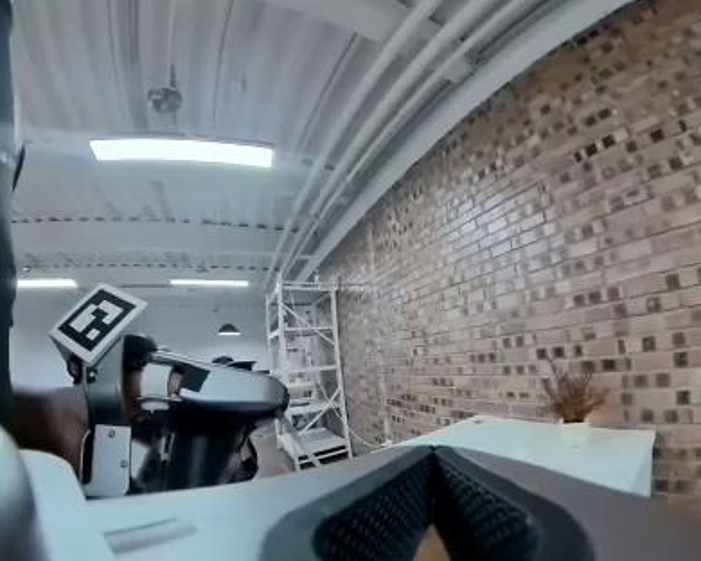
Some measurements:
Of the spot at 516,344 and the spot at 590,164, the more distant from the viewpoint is the spot at 516,344.
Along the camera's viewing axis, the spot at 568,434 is 54.5 cm out.
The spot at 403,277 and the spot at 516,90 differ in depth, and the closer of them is the spot at 516,90.
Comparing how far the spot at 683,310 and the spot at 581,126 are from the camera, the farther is the spot at 581,126.
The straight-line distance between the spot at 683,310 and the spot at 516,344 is 64.9 cm.
